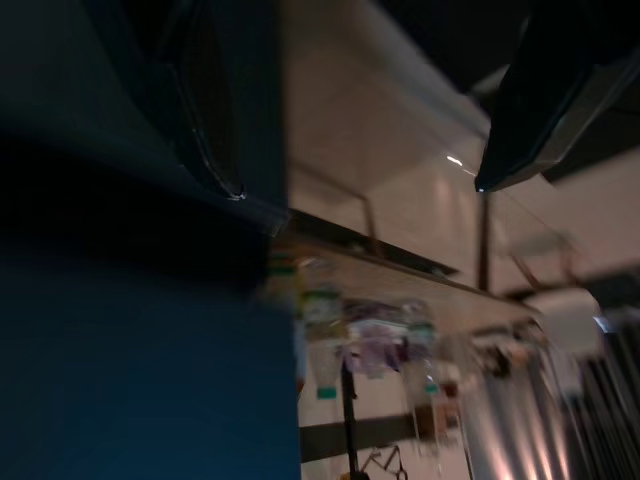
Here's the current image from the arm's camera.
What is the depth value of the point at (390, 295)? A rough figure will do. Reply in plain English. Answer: The depth is 36 inches.
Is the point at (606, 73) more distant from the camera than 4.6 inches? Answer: No
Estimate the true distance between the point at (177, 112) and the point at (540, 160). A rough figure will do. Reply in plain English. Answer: About 3 inches, straight-line.
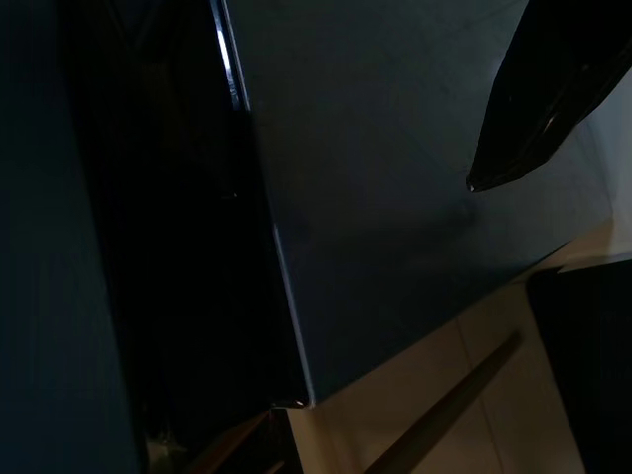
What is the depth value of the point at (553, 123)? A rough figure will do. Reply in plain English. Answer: The depth is 3 inches.
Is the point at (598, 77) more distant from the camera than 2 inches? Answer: Yes
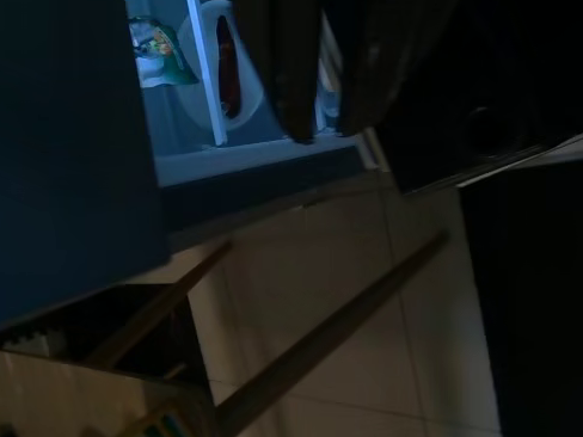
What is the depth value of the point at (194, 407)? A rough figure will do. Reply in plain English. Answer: The depth is 22 inches.
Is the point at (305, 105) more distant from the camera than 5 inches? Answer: No
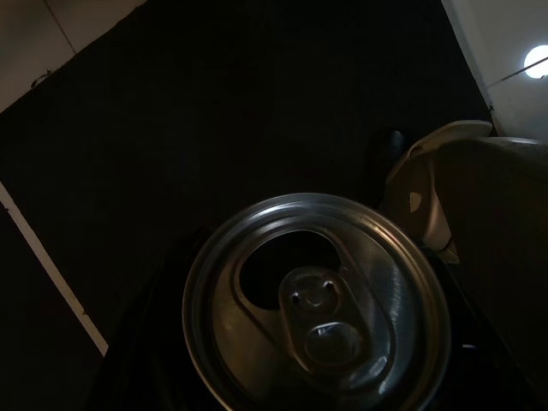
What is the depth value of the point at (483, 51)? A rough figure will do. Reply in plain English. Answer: The depth is 21 inches.
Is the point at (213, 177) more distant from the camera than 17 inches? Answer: Yes
